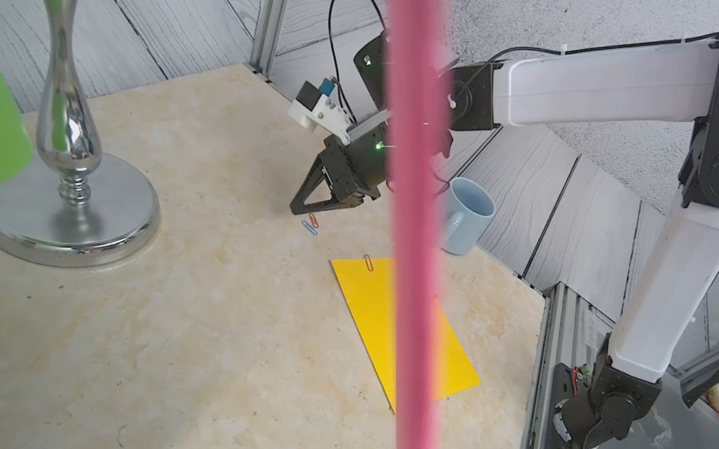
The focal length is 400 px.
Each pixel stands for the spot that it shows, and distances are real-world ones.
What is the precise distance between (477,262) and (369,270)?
232mm

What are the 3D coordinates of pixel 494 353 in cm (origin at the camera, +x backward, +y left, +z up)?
(-55.5, -19.8, -17.7)

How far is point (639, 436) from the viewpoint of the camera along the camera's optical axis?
0.555m

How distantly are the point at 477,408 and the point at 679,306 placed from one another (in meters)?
0.248

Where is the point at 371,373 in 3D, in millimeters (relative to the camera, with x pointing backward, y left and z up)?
(-450, -15, -163)

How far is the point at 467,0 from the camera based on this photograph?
652 millimetres

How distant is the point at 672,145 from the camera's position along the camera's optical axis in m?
0.604

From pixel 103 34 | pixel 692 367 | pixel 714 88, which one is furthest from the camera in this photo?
pixel 692 367

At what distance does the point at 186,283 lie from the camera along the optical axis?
0.440 m

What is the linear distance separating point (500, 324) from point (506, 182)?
11.01 inches

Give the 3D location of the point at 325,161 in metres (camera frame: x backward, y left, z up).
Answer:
(-0.461, 0.035, 0.063)

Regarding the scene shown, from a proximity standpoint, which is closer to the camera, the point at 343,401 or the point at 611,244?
the point at 343,401

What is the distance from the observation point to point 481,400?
48.8cm

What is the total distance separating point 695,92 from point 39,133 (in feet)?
1.809

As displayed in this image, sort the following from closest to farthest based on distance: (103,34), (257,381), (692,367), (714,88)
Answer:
(714,88)
(257,381)
(103,34)
(692,367)

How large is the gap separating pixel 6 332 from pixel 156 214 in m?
0.162

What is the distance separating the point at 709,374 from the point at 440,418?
0.587 meters

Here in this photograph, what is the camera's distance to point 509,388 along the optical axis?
1.707 feet

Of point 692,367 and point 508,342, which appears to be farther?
point 692,367

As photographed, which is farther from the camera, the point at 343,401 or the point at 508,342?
the point at 508,342

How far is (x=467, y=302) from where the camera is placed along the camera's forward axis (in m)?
0.605

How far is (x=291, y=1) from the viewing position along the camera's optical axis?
2.599 ft

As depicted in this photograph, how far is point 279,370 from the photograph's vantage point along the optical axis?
41.2 centimetres
